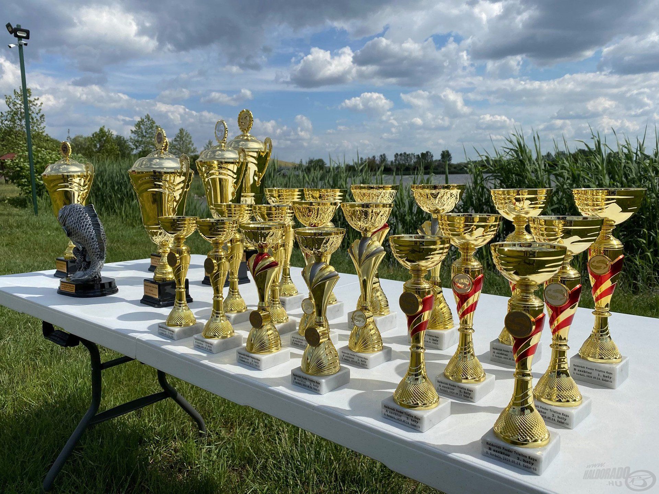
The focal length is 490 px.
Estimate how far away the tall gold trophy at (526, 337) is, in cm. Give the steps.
Edges: (527, 242), (527, 447)
True span ~ 31.9 cm
Span in pixels = 447 - 242 = 205 px
Distance = focal length * true span / span in pixels = 490 * 31.9 / 205 = 76.2 cm
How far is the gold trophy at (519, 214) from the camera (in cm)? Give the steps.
Edges: (511, 189), (511, 344)
True span ~ 36.9 cm
Span in pixels = 344 - 189 = 155 px
Distance = focal length * true span / span in pixels = 490 * 36.9 / 155 = 116.7 cm
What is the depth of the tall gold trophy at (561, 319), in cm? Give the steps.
Edges: (565, 215), (565, 406)
True span ~ 35.5 cm
Span in pixels = 406 - 215 = 191 px
Distance = focal length * true span / span in pixels = 490 * 35.5 / 191 = 91.1 cm
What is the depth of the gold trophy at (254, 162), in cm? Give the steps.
Edges: (240, 111), (261, 202)
True span ~ 39.1 cm
Span in pixels = sqrt((261 - 240)**2 + (202 - 111)**2) = 93 px
Distance = focal length * true span / span in pixels = 490 * 39.1 / 93 = 206.0 cm
